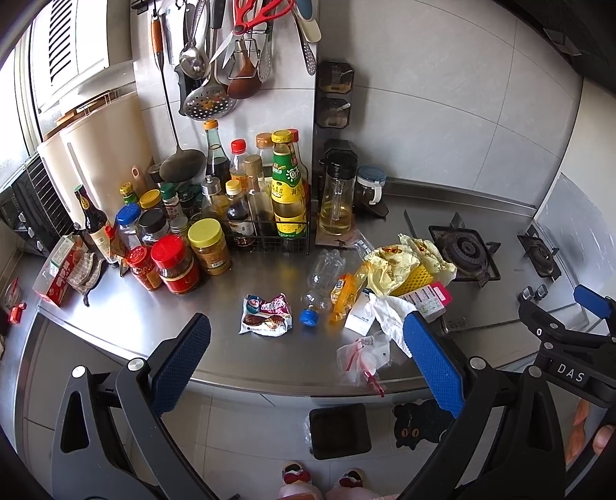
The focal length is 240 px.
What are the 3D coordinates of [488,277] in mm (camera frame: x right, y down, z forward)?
(432, 72, 443)

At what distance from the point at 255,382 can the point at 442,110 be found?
2.662 ft

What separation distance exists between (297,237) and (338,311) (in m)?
0.201

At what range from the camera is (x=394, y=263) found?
1.493 ft

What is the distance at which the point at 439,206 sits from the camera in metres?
0.712

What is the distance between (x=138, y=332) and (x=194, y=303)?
150 millimetres

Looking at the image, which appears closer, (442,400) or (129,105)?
(442,400)

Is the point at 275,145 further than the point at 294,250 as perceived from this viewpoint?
No

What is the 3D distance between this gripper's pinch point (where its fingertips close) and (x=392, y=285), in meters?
0.323

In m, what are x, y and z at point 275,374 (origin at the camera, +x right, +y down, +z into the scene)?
(-0.054, 0.215, 0.360)

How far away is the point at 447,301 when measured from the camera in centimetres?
38.5

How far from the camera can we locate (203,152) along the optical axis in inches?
20.37

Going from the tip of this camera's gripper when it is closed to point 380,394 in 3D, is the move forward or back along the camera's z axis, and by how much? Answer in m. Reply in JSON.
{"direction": "forward", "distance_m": 0.184}

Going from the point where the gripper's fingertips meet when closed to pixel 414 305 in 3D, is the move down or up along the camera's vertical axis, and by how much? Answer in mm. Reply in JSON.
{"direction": "down", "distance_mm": 64}

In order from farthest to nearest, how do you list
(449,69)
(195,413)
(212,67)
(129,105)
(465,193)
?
(195,413)
(465,193)
(449,69)
(129,105)
(212,67)

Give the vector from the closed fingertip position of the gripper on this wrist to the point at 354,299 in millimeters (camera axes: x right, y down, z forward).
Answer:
(82, 56, 270)

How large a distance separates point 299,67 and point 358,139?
0.298 m

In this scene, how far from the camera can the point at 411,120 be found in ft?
1.858

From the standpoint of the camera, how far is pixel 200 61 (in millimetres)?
312

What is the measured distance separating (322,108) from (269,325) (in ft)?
1.576

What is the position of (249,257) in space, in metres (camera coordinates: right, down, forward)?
(-0.135, 0.023, 0.537)

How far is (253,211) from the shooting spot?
0.484m

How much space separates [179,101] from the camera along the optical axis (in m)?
0.411

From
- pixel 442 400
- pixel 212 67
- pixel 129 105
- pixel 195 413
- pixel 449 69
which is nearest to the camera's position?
pixel 442 400

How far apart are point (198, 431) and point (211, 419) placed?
0.107m

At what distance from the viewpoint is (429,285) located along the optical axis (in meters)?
0.415

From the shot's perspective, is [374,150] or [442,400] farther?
[374,150]
